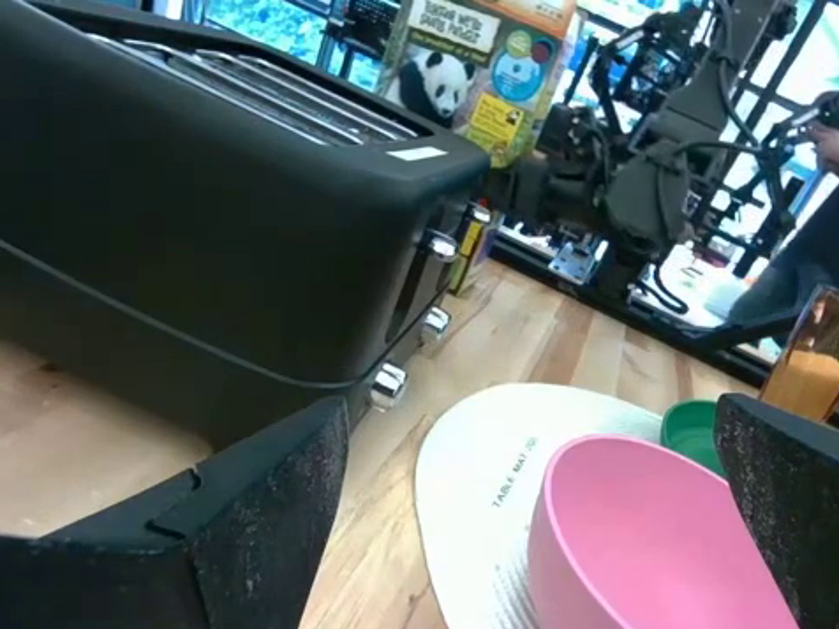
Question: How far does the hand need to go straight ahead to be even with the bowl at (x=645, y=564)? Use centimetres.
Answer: Around 15.8 cm forward.

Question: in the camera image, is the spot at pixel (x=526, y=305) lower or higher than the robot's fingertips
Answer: The spot at pixel (x=526, y=305) is higher in the camera image.

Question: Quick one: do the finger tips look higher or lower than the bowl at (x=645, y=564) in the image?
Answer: In the image, the finger tips appear higher than the bowl at (x=645, y=564).

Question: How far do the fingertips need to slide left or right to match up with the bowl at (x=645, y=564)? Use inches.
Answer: I'd say 3.2 in to the right.

